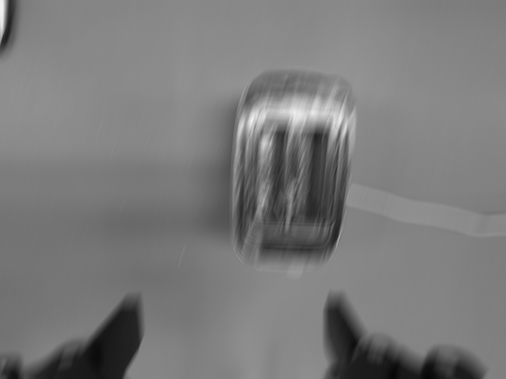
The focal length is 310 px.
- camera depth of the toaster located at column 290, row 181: 41.0 centimeters
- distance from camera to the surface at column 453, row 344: 66.1 centimeters
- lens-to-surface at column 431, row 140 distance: 58.1 centimeters
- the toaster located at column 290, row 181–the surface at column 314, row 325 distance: 38.9 centimeters
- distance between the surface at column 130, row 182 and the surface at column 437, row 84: 58.9 centimeters
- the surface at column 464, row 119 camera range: 57.4 centimeters
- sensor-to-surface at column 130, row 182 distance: 58.7 centimeters
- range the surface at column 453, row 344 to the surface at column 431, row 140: 44.4 centimeters
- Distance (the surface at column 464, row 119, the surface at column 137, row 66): 60.3 centimeters
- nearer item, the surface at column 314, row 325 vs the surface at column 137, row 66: The surface at column 137, row 66
